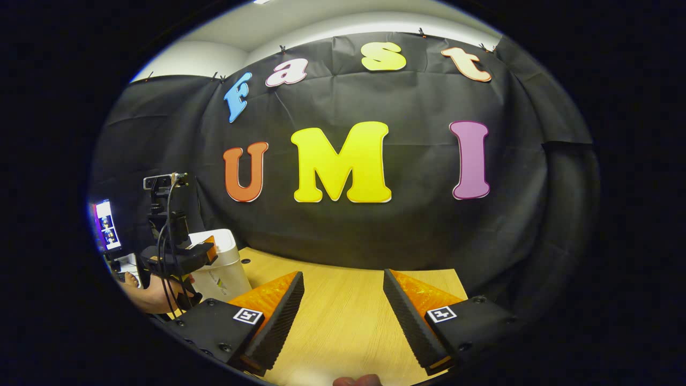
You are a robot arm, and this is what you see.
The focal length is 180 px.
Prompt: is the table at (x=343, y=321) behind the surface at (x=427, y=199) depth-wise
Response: no

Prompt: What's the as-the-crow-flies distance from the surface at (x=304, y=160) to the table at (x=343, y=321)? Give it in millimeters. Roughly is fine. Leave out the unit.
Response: 636

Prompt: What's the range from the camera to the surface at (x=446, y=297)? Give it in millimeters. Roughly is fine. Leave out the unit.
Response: 82

